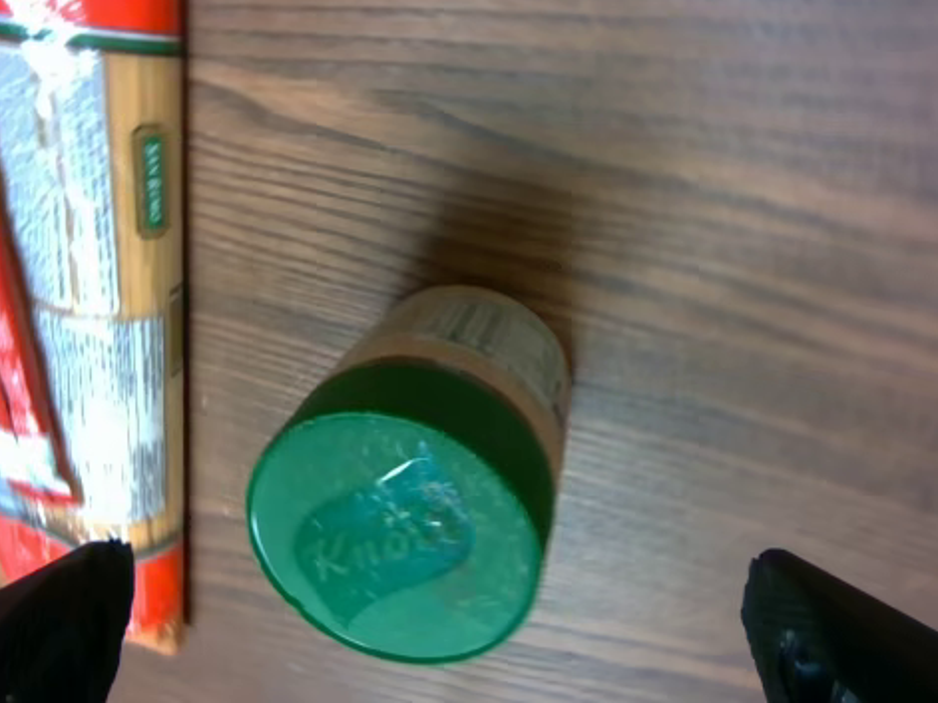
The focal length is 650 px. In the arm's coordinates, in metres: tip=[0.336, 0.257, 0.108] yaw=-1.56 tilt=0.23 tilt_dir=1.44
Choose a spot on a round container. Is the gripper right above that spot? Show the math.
Round container: pixel (401, 504)
Going straight down, the gripper lands at: (477, 461)
Gap right in the picture ≈ -0.014 m
Gap up in the picture ≈ -0.012 m
Picture right, in the arm's axes = (cos(yaw), sin(yaw)) = (cos(-1.56), sin(-1.56)) = (0.011, -1.000)
Picture up, in the arm's axes = (-sin(yaw), cos(yaw)) = (1.000, 0.011)
Move = gap right × picture right + gap up × picture up = -0.014 × (0.011, -1.000) + (-0.012) × (1.000, 0.011) = (-0.012, 0.014) m
Target = tip + move = (0.336, 0.257) + (-0.012, 0.014) = (0.324, 0.271) m
Length of the move = √((-0.012)² + 0.014²) = 0.018 m
Lined up (within 0.02 m)? 0.018 < 0.02, so yes
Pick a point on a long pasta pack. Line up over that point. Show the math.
Long pasta pack: pixel (26, 74)
Going straight down, the gripper lands at: (477, 461)
Gap right in the picture ≈ -0.130 m
Gap up in the picture ≈ 0.068 m
Picture right, in the arm's axes = (cos(yaw), sin(yaw)) = (cos(-1.56), sin(-1.56)) = (0.011, -1.000)
Picture up, in the arm's axes = (-sin(yaw), cos(yaw)) = (1.000, 0.011)
Move = gap right × picture right + gap up × picture up = -0.130 × (0.011, -1.000) + 0.068 × (1.000, 0.011) = (0.067, 0.131) m
Target = tip + move = (0.336, 0.257) + (0.067, 0.131) = (0.403, 0.388) m
Length of the move = √(0.067² + 0.131²) = 0.147 m
Lined up to begin with (within 0.02 m)? 0.147 ≥ 0.02, so no
